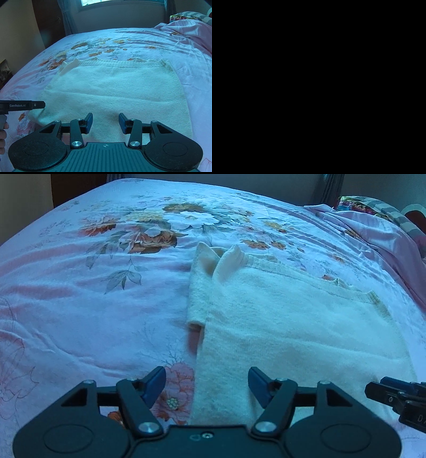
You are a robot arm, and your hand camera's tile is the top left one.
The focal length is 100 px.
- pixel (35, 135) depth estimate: 0.06 m.
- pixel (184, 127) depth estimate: 0.13 m.
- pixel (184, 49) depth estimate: 0.36 m.
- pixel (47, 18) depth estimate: 1.52 m.
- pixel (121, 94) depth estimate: 0.21 m.
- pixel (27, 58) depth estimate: 1.77 m.
